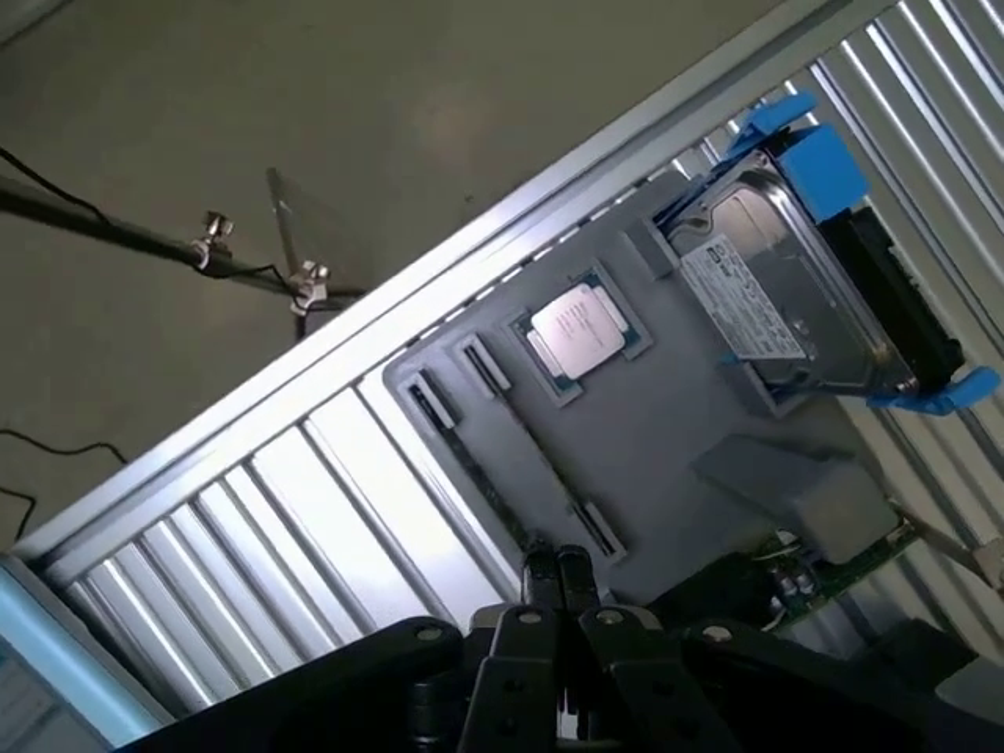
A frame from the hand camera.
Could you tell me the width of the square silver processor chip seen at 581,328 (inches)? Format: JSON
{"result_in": 2.0}
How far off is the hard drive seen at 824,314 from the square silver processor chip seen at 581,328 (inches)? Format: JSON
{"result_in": 5.4}
